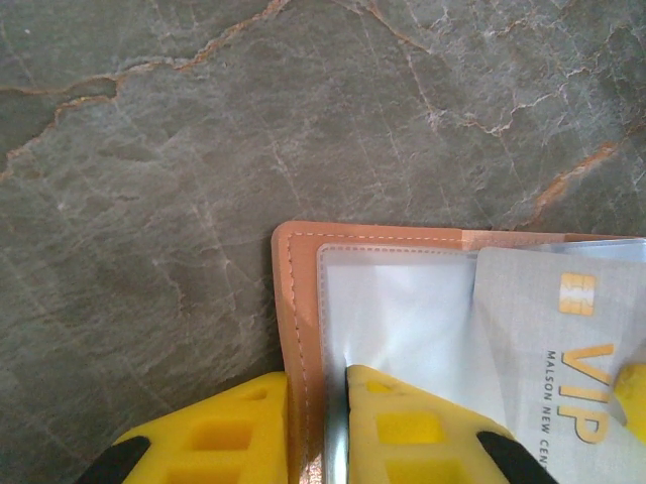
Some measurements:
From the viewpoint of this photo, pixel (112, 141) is 8.1 cm away.
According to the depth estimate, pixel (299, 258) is 9.3 cm from the camera.
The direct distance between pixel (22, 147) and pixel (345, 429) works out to 9.0 cm.
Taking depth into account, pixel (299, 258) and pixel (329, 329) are 1.8 cm apart.
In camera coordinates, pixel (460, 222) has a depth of 11.9 cm.
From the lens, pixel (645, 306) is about 10.3 cm away.
